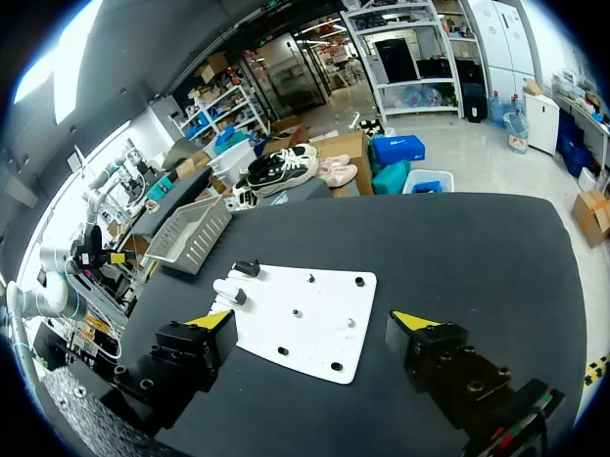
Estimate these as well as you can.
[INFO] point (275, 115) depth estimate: 127 inches
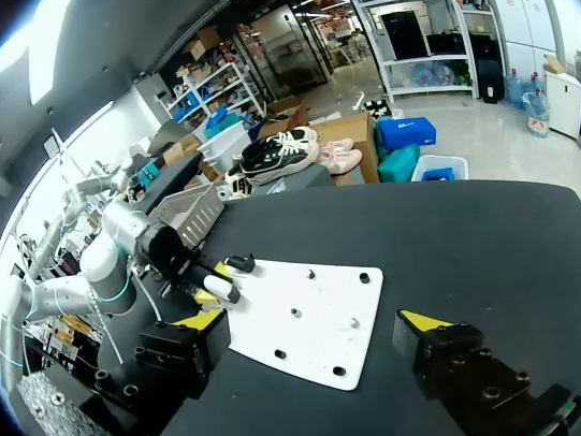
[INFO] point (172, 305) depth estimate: 17 inches
